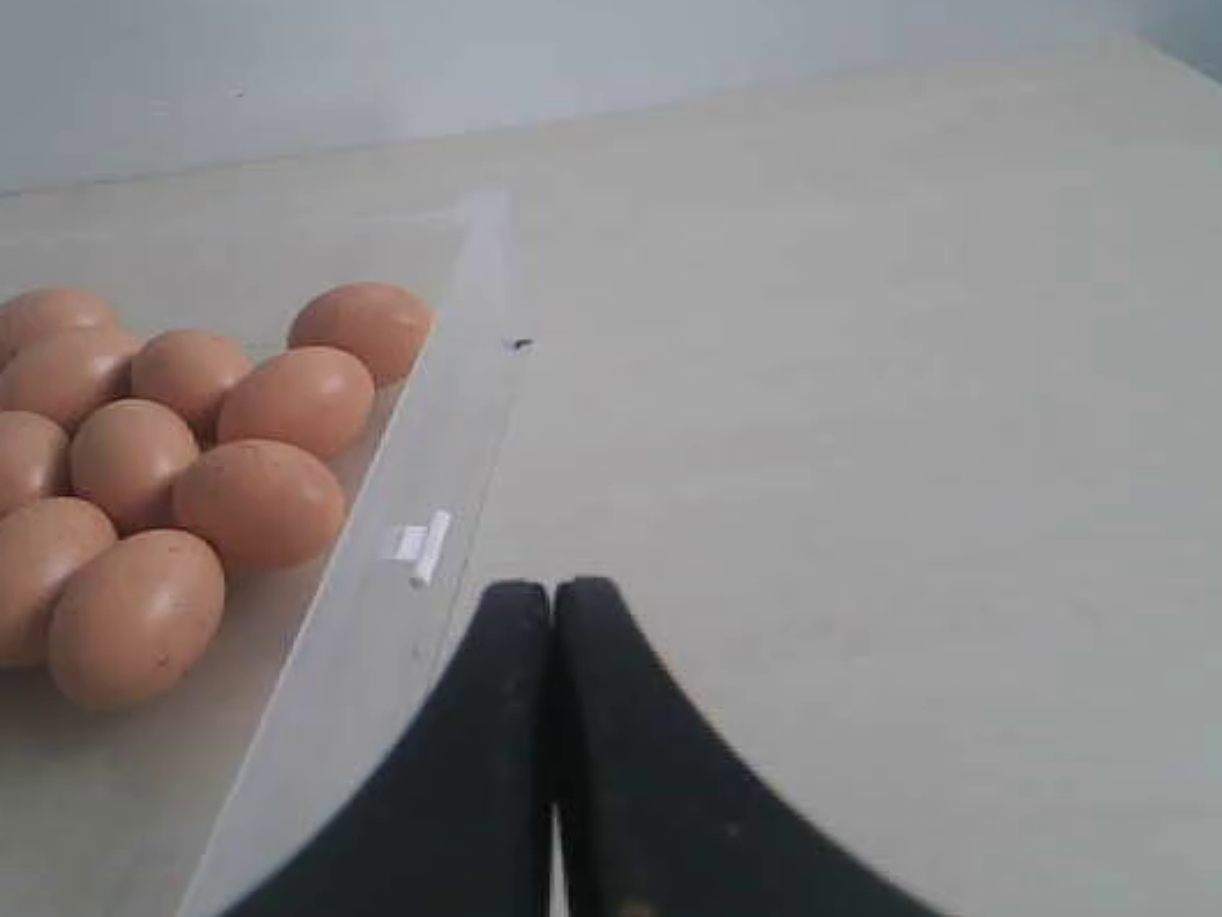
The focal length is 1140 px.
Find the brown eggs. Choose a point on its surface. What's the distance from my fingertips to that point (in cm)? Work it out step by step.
Where the fingertips would meet: pixel (549, 666), depth ≈ 12.0 cm
Brown eggs: pixel (137, 463), depth ≈ 37.9 cm
Forward = object depth − fingertip depth = 37.9 − 12.0 = 25.9 cm
Right of the fingertips ≈ -13.3 cm
Down from the fingertips ≈ 0.5 cm
Distance = √(forward² + right² + down²) = √(25.9² + (-13.3)² + 0.5²) = 29.1 cm
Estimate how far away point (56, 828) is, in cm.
31.8
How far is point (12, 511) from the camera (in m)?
0.384
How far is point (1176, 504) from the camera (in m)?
0.373
